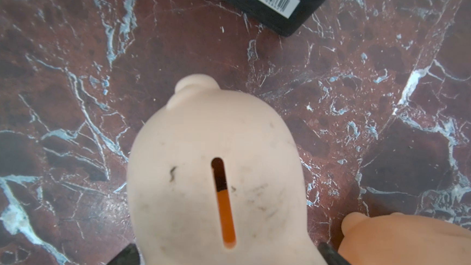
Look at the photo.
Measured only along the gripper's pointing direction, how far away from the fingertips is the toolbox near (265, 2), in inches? 4 inches
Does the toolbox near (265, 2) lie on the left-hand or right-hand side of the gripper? right
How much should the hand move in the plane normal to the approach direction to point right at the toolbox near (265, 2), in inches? right 1 inch, up 5 inches
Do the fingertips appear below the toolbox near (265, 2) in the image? yes
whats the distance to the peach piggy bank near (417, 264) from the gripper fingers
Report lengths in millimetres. 119 millimetres
